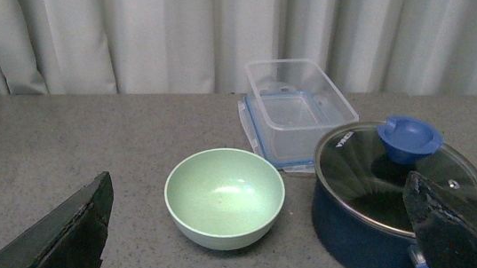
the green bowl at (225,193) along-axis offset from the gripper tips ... 0.253 m
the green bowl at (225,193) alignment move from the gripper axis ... Left by 0.005 m, then down by 0.256 m
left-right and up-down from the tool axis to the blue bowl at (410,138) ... Right by 0.174 m, then down by 0.132 m
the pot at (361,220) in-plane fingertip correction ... Right by 0.116 m, then down by 0.182 m
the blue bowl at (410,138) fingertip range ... 0.297 m
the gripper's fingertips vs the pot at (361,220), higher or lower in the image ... Higher
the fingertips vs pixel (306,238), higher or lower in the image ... Higher
